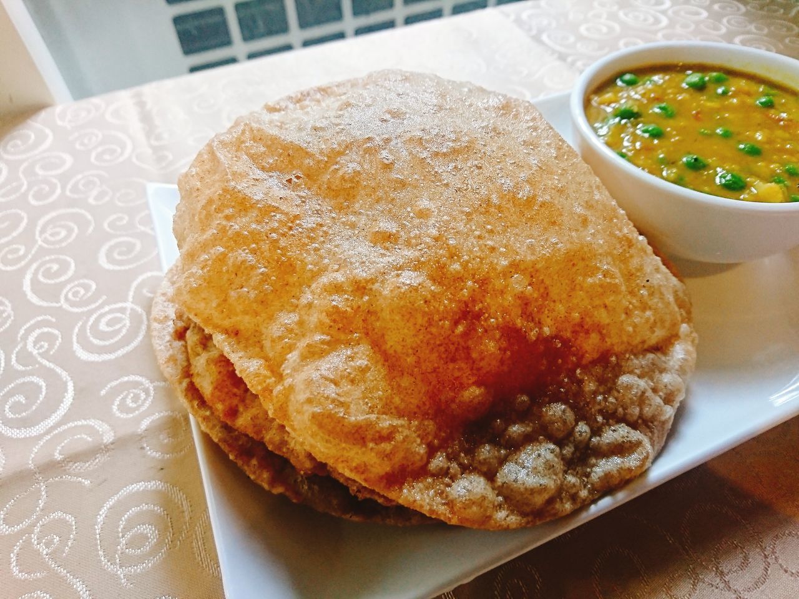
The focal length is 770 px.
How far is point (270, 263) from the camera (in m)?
0.201
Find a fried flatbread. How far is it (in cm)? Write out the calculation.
Position in the image: (434, 296)
Edges: (202, 151), (661, 443)
Apparent size = sqrt((661 - 202)**2 + (443 - 151)**2) = 544 px
Real size ~ 14.5 cm
Distance = focal length * real size / apparent size = 770 * 14.5 / 544 = 20.5 cm
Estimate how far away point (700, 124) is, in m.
0.271
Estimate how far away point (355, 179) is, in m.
0.215
